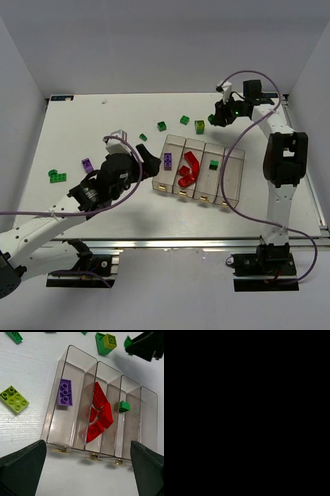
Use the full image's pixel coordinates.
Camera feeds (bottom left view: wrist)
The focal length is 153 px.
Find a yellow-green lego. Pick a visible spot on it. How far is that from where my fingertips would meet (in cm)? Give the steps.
Where the fingertips would meet: pixel (87, 443), depth: about 14.9 cm
Yellow-green lego: pixel (13, 399), depth: about 29.1 cm
Forward = object depth - fingertip depth = 29.1 - 14.9 = 14.2 cm
Right of the fingertips: about -14.7 cm
Down from the fingertips: about -6.8 cm
Total distance = sqrt(forward^2 + right^2 + down^2) = sqrt(14.2^2 + (-14.7)^2 + (-6.8)^2) = 21.5 cm
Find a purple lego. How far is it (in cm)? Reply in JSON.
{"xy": [65, 392], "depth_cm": 35.9}
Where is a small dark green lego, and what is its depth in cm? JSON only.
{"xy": [124, 406], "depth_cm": 43.5}
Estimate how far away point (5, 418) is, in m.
0.298
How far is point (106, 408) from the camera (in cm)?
39.0
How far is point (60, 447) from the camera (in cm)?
30.3
